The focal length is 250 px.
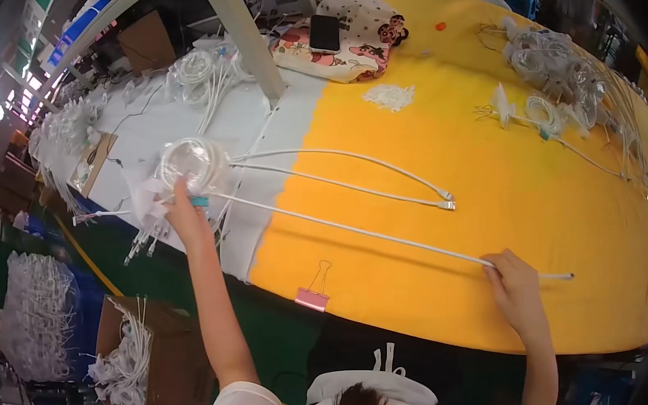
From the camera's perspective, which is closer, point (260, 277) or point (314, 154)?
point (260, 277)

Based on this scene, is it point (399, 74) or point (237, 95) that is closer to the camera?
point (399, 74)

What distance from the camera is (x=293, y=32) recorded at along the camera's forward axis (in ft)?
1.705

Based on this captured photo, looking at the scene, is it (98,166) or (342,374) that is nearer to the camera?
(342,374)

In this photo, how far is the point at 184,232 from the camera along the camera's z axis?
29.7 centimetres

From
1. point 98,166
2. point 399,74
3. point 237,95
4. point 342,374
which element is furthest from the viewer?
point 98,166

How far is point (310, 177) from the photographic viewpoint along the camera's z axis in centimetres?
45.1

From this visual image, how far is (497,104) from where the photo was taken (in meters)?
0.399

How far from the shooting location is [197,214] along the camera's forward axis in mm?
320

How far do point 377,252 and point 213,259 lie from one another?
235 mm

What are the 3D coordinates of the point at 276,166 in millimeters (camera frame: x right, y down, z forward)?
(-91, -70, 475)

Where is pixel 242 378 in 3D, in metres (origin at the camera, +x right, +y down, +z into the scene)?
(-0.116, 0.264, 0.292)

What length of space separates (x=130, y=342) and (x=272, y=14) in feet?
4.585

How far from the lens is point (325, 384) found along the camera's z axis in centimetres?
37.5

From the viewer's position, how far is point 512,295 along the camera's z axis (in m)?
0.215

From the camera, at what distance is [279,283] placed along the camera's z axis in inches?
15.21

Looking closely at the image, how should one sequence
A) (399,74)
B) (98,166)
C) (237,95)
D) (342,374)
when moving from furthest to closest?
(98,166)
(237,95)
(399,74)
(342,374)

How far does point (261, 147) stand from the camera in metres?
0.498

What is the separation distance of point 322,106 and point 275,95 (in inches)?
4.69

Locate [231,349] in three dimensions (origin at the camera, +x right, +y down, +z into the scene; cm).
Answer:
(-13.1, 21.5, 30.1)

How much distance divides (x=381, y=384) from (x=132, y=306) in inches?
37.05

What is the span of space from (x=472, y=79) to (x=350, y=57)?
293mm

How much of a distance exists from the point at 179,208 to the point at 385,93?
1.462ft
